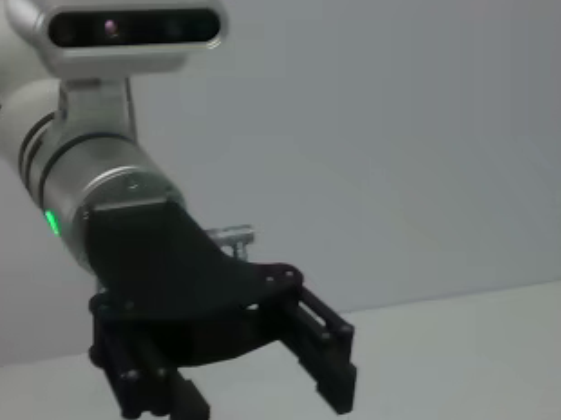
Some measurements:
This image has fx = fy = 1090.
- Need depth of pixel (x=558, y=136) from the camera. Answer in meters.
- 0.980 m.
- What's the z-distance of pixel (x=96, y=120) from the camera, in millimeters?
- 532 mm.
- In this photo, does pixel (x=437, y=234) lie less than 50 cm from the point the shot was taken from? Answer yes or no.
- No.
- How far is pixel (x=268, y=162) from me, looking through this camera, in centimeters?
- 91.5 cm.
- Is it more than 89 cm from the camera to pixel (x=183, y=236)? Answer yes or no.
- No.
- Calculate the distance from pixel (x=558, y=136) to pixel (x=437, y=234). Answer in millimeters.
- 142 mm.
